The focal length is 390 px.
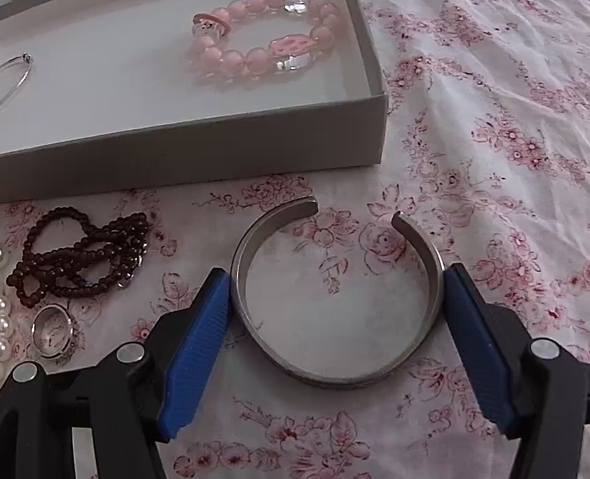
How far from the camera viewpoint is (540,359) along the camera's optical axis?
2.70 inches

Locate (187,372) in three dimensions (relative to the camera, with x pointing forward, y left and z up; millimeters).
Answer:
(86, 25, -31)

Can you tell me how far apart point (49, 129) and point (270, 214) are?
0.146 meters

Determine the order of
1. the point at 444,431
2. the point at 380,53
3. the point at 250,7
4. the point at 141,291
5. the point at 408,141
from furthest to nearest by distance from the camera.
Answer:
the point at 250,7 > the point at 380,53 > the point at 408,141 > the point at 141,291 > the point at 444,431

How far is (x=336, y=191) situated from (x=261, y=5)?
0.144 metres

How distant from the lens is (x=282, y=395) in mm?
112

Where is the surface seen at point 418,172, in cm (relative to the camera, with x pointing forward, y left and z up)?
(14.6, -4.8, 2.5)

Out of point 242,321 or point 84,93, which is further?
point 84,93

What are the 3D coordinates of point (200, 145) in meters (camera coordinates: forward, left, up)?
(0.131, 0.033, 0.032)

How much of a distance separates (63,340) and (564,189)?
20.6 centimetres

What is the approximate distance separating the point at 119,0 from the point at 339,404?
31.7cm

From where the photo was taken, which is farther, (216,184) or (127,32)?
(127,32)

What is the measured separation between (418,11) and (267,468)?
247mm

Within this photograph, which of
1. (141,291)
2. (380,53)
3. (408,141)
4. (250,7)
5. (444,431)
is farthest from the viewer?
(250,7)

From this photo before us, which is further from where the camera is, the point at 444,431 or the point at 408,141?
the point at 408,141

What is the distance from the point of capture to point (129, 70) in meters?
0.198

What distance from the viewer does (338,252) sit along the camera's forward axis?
0.134m

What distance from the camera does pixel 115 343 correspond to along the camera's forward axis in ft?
0.408

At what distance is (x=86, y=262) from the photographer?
136 mm

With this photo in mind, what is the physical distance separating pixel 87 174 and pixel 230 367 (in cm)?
9.3

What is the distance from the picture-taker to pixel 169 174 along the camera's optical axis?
0.475 ft

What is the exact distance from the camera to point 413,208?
139mm

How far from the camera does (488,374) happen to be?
0.078 metres
